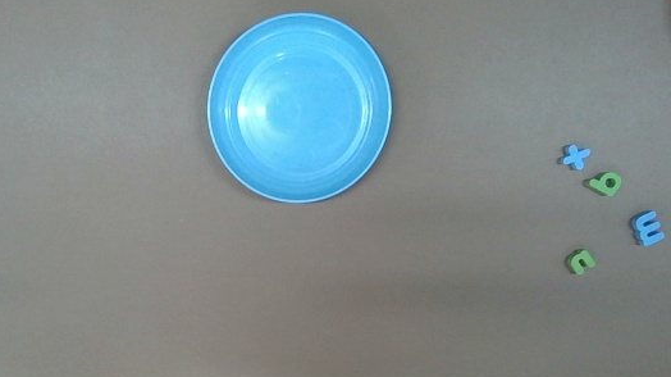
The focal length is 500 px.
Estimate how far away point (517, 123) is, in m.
0.55
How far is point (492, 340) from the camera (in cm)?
60.9
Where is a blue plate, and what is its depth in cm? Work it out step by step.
Position in the image: (300, 108)
Edge pixels: (232, 175), (366, 41)
Apparent size = sqrt((366 - 232)^2 + (175 - 41)^2) = 190 px
True size ≈ 20.0 cm
Distance from the camera = focal length * true size / apparent size = 500 * 20.0 / 190 = 52.6 cm
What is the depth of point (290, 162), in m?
0.57
